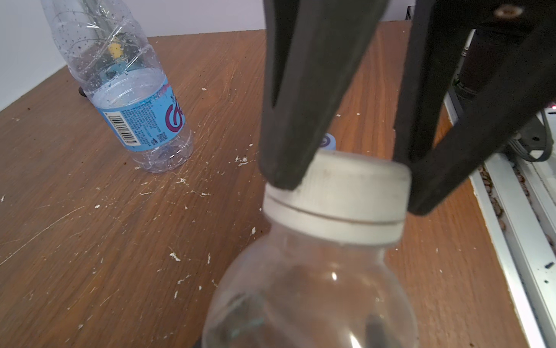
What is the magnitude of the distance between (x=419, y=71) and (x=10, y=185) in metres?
0.450

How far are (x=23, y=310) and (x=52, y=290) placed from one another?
2.3 centimetres

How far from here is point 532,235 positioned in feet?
0.648

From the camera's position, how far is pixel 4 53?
48.9cm

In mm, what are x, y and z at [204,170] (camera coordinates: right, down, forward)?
(-83, -3, 295)

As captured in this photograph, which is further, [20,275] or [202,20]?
[202,20]

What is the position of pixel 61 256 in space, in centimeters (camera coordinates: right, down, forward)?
(-20.2, 7.2, 24.7)

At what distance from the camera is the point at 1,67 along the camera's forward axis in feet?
1.593

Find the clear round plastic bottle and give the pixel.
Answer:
[310,307]

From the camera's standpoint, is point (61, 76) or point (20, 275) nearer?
point (20, 275)

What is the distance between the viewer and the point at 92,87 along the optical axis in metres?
0.226

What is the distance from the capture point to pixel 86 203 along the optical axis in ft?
0.944

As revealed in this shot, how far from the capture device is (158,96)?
0.252 meters

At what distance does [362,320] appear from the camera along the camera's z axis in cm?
6.0

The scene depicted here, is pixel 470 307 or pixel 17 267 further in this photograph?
pixel 17 267

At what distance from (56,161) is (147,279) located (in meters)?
0.241

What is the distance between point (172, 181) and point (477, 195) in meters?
0.306

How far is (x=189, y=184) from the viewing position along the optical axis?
28.4 centimetres
